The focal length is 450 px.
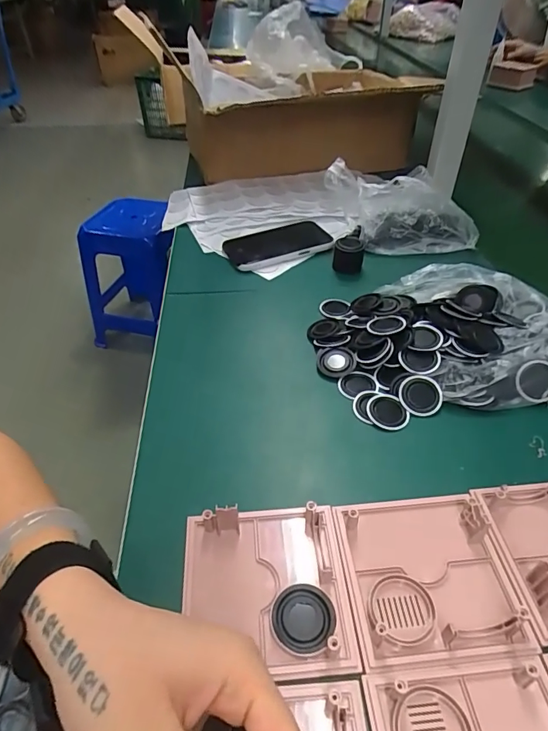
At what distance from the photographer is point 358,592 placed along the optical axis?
29.8 cm

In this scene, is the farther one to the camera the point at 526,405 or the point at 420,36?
the point at 420,36

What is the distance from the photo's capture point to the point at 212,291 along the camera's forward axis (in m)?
0.574

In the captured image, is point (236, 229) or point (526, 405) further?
point (236, 229)

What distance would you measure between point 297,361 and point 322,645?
0.272 m

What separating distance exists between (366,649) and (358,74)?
1073 millimetres

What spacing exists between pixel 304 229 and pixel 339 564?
19.98 inches

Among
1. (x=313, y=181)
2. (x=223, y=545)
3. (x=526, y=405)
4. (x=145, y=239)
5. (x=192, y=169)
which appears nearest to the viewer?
(x=223, y=545)

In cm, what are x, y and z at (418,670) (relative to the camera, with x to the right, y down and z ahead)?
(8.4, 17.8, 26.2)

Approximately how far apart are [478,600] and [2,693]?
0.317m

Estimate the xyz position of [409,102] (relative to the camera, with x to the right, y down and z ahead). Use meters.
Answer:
(0.203, -0.394, 0.674)

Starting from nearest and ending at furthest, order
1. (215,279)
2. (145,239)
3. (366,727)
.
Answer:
(366,727)
(215,279)
(145,239)

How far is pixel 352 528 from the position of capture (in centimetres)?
33.1

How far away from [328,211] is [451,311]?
31.0 cm

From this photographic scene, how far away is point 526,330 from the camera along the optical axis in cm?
46.1

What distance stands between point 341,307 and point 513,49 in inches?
64.30

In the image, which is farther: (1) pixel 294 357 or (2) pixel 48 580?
(1) pixel 294 357

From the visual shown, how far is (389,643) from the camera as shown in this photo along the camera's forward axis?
0.274m

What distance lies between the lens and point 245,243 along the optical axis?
64.9 cm

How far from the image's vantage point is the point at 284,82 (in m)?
0.936

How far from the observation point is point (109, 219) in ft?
5.023

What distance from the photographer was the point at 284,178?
0.820 m

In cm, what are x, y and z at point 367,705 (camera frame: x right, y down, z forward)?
(5.3, 19.1, 25.3)
